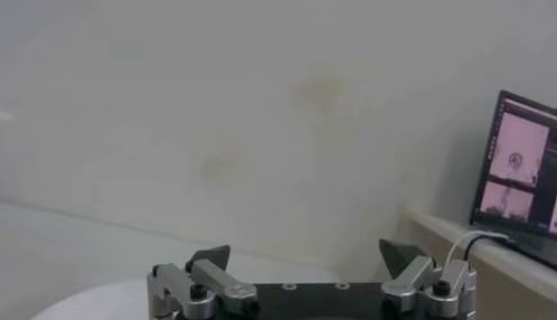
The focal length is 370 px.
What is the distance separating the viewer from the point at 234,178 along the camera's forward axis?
68.8 cm

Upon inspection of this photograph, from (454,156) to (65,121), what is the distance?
0.740 m

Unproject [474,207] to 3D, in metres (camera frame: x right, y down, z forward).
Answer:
(0.358, 0.087, 0.657)

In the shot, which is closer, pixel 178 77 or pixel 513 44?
pixel 178 77

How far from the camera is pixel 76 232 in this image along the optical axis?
58.1 centimetres

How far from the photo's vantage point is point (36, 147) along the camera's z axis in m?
0.632

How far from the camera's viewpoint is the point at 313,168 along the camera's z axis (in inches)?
27.91

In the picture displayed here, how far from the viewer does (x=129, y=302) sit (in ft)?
1.329

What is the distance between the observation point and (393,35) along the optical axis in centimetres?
70.6

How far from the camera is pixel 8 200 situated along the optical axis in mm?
627

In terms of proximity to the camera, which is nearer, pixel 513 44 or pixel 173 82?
pixel 173 82

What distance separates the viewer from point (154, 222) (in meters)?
0.669

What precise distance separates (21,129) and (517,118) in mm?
877

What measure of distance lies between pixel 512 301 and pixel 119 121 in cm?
80.5

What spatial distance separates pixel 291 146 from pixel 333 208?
0.151m

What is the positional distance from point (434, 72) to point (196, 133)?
480 mm

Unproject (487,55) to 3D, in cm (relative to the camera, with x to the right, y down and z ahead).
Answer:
(42.7, -21.4, 73.8)

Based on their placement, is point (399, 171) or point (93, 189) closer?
point (93, 189)

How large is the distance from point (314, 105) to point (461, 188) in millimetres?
363

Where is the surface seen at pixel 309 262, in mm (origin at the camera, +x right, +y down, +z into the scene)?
(61, 202, 726)

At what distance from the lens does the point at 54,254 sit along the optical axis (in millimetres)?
498
